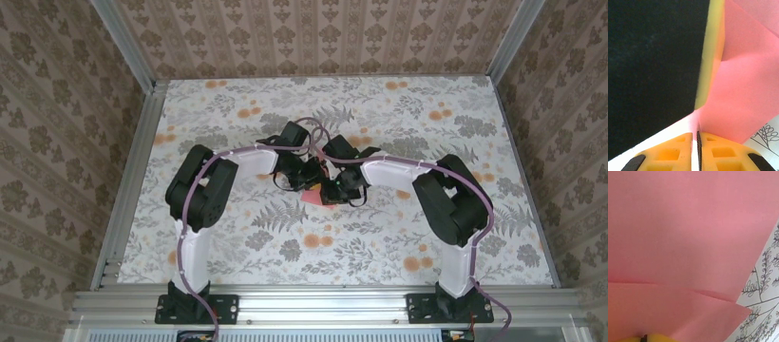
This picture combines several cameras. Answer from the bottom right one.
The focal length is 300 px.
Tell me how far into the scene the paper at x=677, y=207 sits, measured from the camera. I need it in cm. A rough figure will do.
About 8 cm.
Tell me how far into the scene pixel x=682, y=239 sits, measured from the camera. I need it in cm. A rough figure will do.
About 9 cm.
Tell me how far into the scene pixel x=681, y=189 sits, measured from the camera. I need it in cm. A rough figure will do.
About 8 cm.
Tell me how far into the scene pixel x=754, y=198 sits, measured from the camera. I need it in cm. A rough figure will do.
About 11 cm.
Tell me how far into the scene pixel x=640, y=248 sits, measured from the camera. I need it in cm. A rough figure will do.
About 8 cm.
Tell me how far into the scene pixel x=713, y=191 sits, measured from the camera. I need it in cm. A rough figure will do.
About 9 cm.
